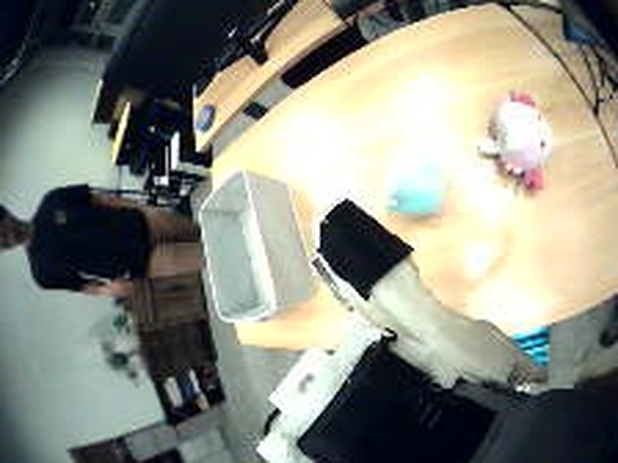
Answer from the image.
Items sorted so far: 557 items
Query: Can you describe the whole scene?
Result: The photo is a tilted, wide-angle view of an indoor room with a light brown table. On the table are an open bin, a light blue item and a pink and white toy-like object, with part of a robot or gripper in front. A person in a dark shirt is in the background on the left.
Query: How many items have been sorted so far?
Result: So far, 557 items have been sorted.
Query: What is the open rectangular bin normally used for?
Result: Holding or storing things
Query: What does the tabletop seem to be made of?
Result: It seems to be made of wood or a wood-look material.
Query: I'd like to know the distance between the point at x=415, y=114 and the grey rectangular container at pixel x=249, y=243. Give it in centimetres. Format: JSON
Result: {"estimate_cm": 58}
